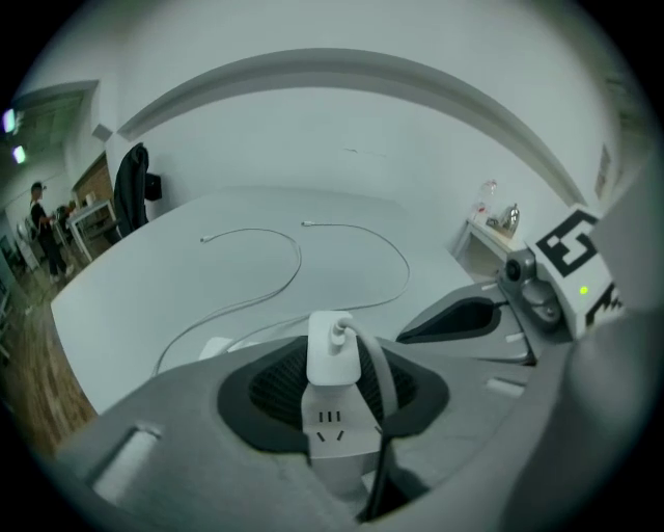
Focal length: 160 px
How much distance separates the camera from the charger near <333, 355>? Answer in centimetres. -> ~9.9 centimetres
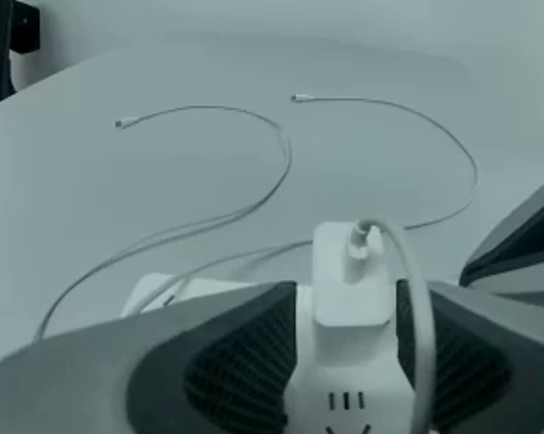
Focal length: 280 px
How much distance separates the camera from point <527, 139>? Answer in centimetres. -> ~31.6 centimetres
